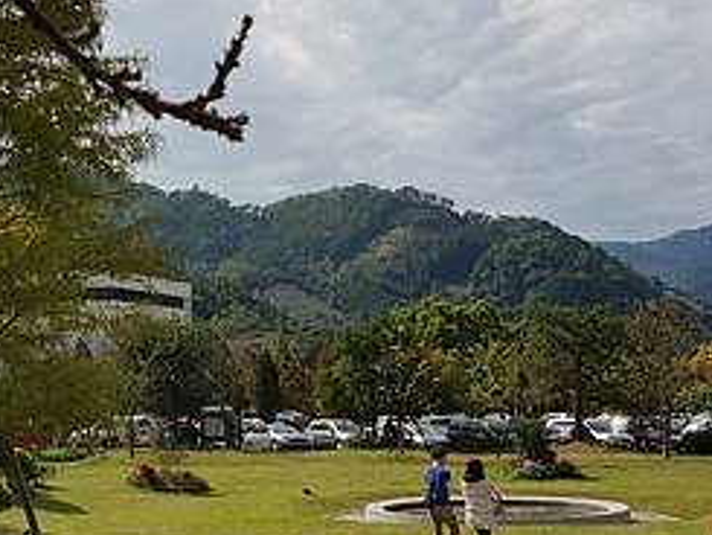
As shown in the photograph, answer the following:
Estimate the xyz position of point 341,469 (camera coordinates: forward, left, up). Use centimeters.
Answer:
(4798, 56, -697)

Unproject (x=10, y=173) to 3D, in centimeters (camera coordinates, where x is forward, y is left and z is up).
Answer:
(1429, 367, 100)

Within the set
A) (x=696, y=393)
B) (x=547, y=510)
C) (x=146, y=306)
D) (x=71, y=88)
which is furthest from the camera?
(x=696, y=393)

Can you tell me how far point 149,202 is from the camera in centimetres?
1595

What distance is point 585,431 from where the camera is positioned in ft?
220

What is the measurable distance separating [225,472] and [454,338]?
31.5 metres

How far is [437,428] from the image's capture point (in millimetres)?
67399

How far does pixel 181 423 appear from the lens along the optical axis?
73.6 meters

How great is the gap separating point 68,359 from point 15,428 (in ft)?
3.05

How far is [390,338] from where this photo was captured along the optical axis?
225 ft

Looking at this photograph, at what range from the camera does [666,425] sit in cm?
5792

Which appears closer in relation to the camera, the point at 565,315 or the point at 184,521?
the point at 184,521

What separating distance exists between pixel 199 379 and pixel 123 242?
58.2 metres

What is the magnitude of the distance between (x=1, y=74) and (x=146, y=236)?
2.63 meters

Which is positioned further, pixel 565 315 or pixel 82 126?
pixel 565 315

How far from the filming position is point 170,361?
7091cm

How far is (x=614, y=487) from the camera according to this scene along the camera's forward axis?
132ft

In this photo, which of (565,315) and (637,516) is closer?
(637,516)

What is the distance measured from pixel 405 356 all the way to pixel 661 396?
1224cm

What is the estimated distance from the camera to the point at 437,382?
211 feet

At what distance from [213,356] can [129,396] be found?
59.0 m

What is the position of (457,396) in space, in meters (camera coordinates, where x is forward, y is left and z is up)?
(68.23, -4.85, -6.28)

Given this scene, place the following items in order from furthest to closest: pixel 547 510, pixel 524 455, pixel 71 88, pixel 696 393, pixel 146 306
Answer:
1. pixel 696 393
2. pixel 524 455
3. pixel 547 510
4. pixel 146 306
5. pixel 71 88
